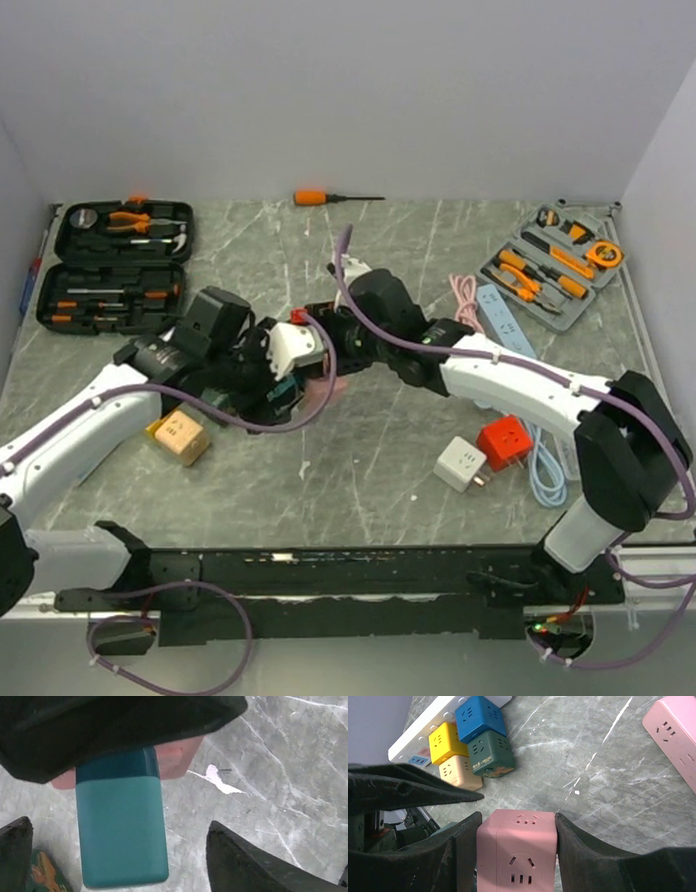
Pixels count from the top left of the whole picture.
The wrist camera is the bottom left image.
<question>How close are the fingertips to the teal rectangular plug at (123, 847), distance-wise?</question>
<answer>around 4.5 centimetres</answer>
